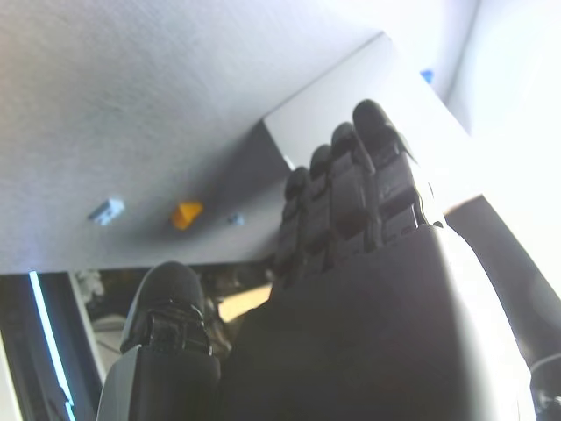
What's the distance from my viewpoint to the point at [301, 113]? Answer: ~28 centimeters
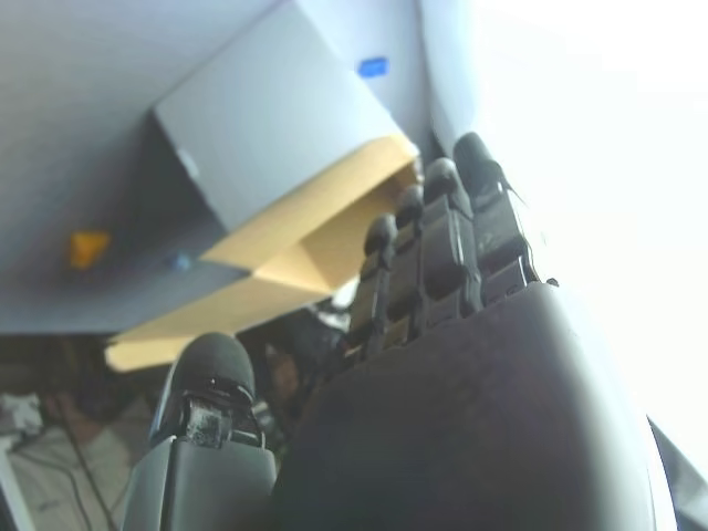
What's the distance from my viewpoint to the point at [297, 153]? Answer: ~26 centimeters
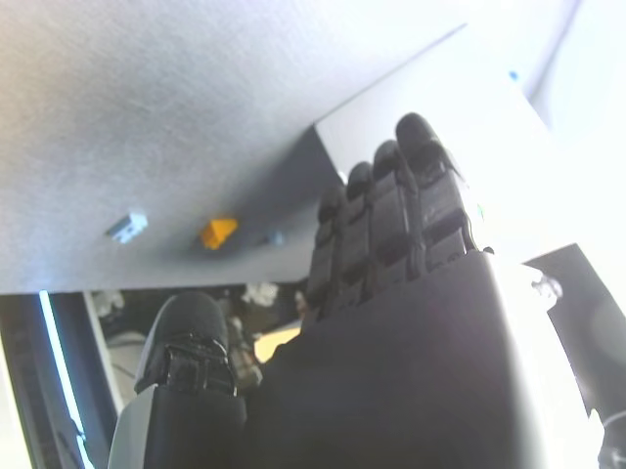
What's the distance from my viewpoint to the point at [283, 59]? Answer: ~20 centimeters
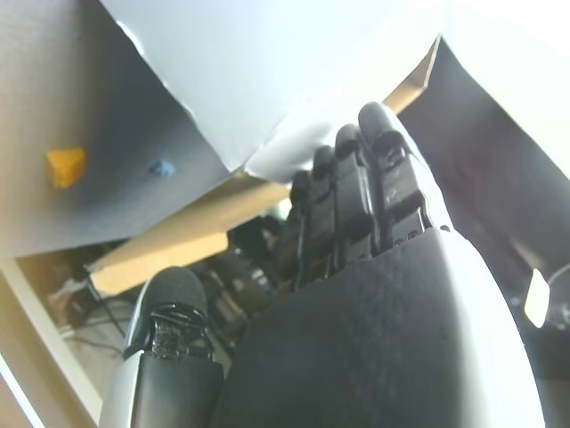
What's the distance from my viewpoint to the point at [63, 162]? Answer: ~28 centimeters
